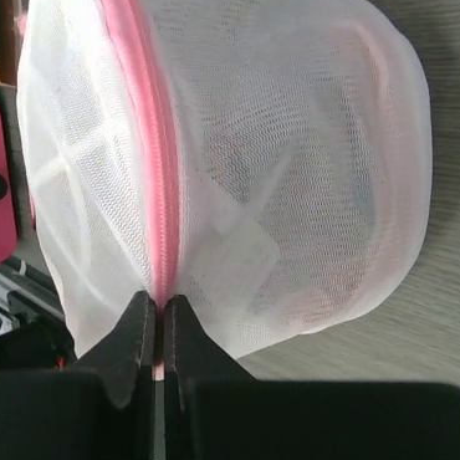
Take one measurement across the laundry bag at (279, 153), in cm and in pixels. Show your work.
Physical size ≈ 15.8 cm
Opposite edges: (23, 148), (430, 157)
Apparent size = sqrt((430 - 23)^2 + (157 - 148)^2) = 407 px
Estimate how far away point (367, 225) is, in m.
0.18
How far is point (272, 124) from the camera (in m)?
0.15
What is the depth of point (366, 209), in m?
0.18
